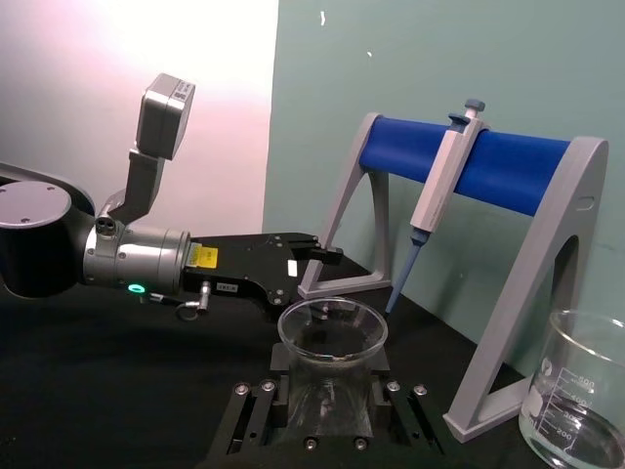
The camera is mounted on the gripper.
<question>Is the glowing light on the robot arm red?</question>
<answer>No, it's green.</answer>
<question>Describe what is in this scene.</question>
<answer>A silver and black robot arm with a black gripper reaches in from the left over a dark tabletop. An empty clear glass container sits in a black holder at the front, with a pipette hanging on a stand behind it. A glass beaker with white markings is at the right, and the walls behind are pale and greenish.</answer>
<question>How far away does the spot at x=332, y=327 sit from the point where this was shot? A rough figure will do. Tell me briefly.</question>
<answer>17 centimeters from the camera.</answer>
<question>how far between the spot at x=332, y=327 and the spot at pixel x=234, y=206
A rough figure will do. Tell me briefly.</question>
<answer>About 93 centimeters.</answer>
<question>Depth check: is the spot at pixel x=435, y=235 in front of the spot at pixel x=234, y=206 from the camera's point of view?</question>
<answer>yes</answer>
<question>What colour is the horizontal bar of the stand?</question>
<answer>The bar is blue.</answer>
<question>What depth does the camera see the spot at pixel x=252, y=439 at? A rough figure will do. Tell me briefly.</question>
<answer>Approximately 13 centimeters.</answer>
